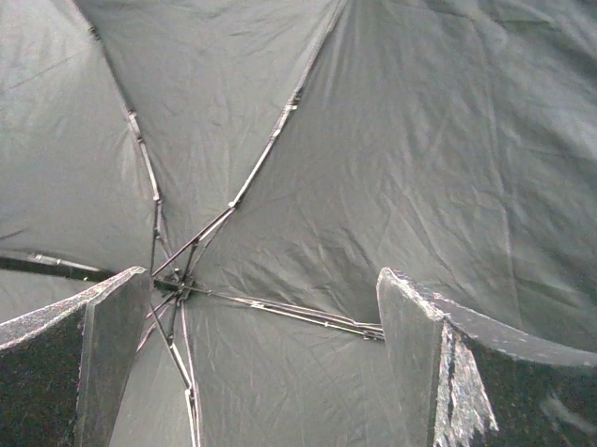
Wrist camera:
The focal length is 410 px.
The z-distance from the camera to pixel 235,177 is 43.6 cm.
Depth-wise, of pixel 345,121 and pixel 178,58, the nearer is pixel 345,121.
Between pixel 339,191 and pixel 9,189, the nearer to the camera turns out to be pixel 339,191.
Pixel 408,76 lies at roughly 30.5 cm from the camera.
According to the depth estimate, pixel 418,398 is 10.7 cm from the camera.
